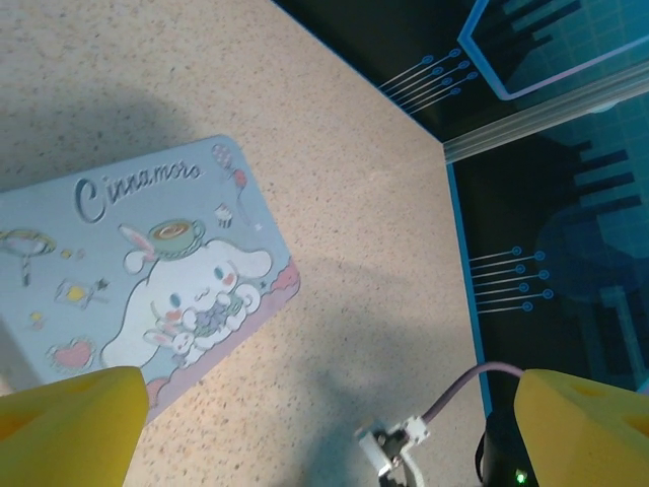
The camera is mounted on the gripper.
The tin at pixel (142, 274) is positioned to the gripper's left.
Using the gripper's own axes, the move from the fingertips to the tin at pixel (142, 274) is 4.0 inches to the left, 1.5 inches down and 4.4 inches forward.
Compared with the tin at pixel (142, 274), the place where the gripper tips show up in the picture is lower.
